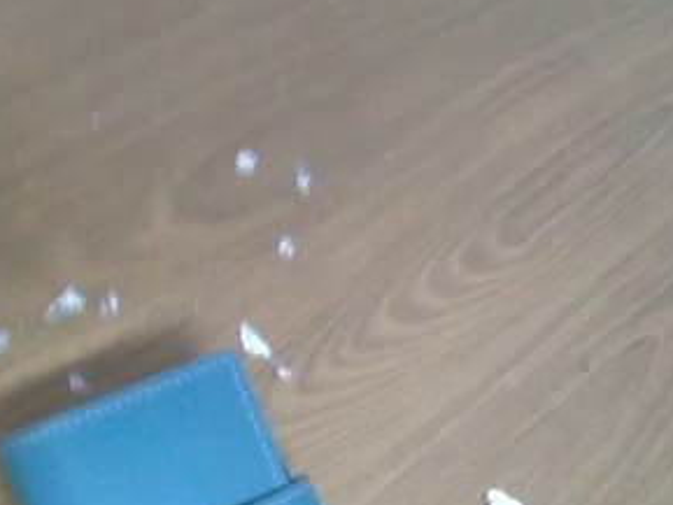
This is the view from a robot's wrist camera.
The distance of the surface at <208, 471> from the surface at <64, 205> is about 8.9 cm.
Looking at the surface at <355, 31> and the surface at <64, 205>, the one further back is the surface at <355, 31>.
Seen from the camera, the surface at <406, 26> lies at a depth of 37.0 cm.
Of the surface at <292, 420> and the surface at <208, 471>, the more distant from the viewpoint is the surface at <292, 420>.
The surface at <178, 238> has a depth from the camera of 28.2 cm.
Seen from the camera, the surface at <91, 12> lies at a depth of 29.1 cm.
